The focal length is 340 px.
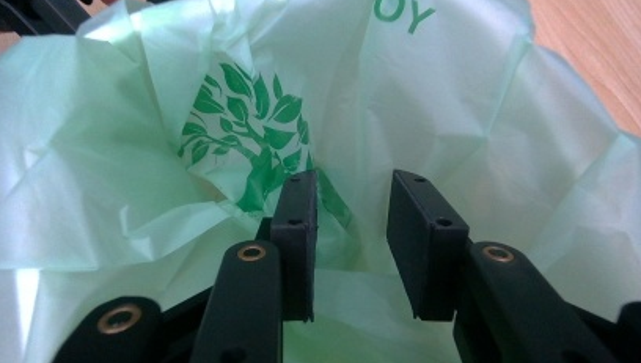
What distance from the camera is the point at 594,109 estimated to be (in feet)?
0.232

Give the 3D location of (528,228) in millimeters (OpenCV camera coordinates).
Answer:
(50, 11, 82)

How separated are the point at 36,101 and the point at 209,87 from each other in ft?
0.128

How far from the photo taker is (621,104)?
27.5cm

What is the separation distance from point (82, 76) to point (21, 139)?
0.058 feet

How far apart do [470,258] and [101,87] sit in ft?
0.294

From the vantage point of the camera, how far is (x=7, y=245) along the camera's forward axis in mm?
63

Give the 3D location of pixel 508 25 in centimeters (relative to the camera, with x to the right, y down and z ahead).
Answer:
(4.0, -3.3, 7.3)

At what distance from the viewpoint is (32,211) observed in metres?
0.064

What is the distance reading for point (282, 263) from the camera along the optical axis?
73 millimetres

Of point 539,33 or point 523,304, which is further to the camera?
point 539,33

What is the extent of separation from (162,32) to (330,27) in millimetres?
37

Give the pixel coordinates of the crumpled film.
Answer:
[247,145]

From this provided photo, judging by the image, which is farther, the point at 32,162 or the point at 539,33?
the point at 539,33

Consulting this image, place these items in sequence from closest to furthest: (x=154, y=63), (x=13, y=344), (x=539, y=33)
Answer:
(x=13, y=344) < (x=154, y=63) < (x=539, y=33)

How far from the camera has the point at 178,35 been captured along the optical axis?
7.4cm

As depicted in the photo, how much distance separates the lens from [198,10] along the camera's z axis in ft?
0.240

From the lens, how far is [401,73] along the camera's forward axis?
8.2 centimetres
